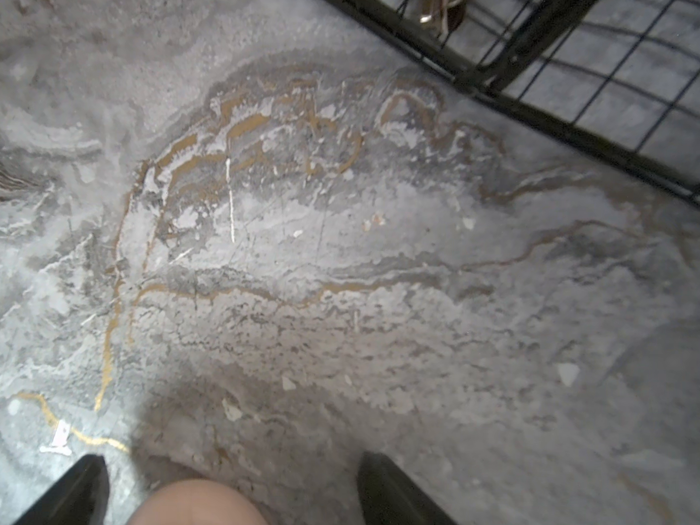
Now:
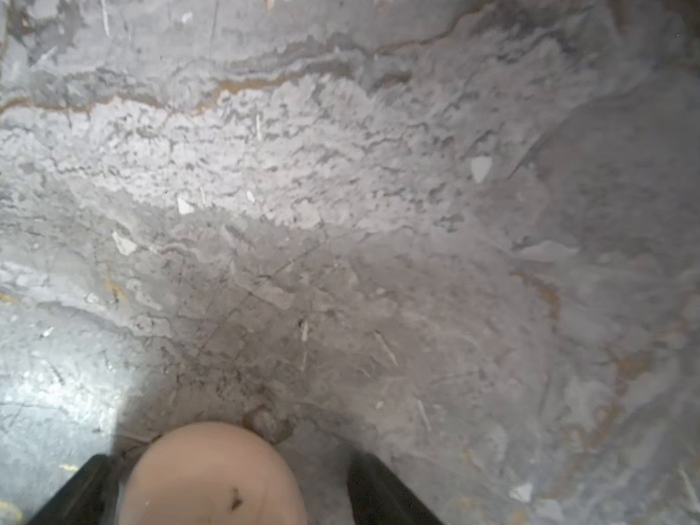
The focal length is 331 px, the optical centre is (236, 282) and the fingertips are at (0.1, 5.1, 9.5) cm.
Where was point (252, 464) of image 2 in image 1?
out of view
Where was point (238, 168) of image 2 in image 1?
[337, 355]
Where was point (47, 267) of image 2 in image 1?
[162, 424]
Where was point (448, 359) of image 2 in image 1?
out of view
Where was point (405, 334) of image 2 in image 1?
out of view
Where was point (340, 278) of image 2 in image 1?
[435, 465]
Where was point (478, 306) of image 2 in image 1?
[582, 510]
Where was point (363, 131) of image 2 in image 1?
[451, 332]
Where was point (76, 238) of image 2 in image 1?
[190, 402]
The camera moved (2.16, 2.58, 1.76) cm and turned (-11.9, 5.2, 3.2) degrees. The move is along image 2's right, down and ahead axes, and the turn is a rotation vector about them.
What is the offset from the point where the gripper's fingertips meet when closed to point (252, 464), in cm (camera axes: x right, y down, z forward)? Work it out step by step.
Match in image 1: out of view, so can't triangulate
Depth by eye ≈ 7.9 cm
Right of the camera ≈ 0.4 cm
Down from the camera ≈ 4.1 cm
From the fingertips = (right, down, depth) − fingertips = (0.4, 4.1, 7.9) − (0.1, 5.1, 9.5) = (0.3, -1.0, -1.6) cm
Between the fingers? maybe
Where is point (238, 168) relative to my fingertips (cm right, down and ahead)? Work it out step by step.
Match in image 1: (337, 355)
Lens distortion: small, but non-square pixels can throw off triangulation
Depth by eye ≈ 8.8 cm
Right of the camera ≈ 0.1 cm
Down from the camera ≈ -2.8 cm
From the fingertips = (right, down, depth) − fingertips = (0.1, -2.8, 8.8) − (0.1, 5.1, 9.5) = (0.0, -7.9, -0.7) cm
Between the fingers? no
